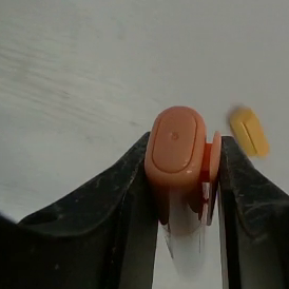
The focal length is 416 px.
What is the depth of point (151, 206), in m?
0.11
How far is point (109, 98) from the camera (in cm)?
28.9
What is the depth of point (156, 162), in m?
0.11
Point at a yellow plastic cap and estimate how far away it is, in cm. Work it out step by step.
Location: (247, 132)
Endpoints: (237, 107), (258, 157)
Size in pixels = √((258 - 237)² + (157 - 107)²) = 54 px
Physical size ≈ 4.5 cm
Distance = focal length × physical size / size in pixels = 416 × 4.5 / 54 = 34.7 cm
